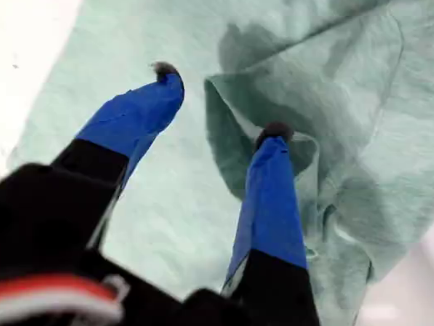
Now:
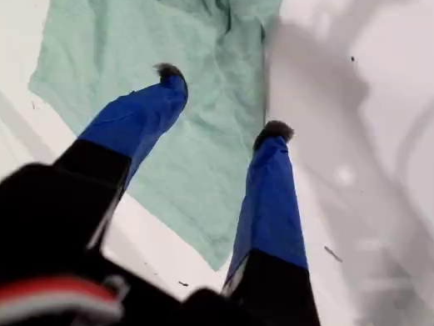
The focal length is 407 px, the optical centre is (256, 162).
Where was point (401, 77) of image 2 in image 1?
out of view
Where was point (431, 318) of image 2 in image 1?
out of view
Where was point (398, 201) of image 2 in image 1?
out of view
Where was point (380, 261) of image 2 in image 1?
out of view
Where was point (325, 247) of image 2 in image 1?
out of view
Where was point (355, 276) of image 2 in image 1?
out of view
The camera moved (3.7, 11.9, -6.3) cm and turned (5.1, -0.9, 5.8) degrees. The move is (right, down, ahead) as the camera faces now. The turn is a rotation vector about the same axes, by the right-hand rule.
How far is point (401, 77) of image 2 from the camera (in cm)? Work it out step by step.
In image 1: out of view, so can't triangulate
Depth by eye ≈ 26.4 cm
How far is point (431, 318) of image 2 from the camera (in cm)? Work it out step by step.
In image 1: out of view, so can't triangulate
Depth by eye ≈ 30.7 cm
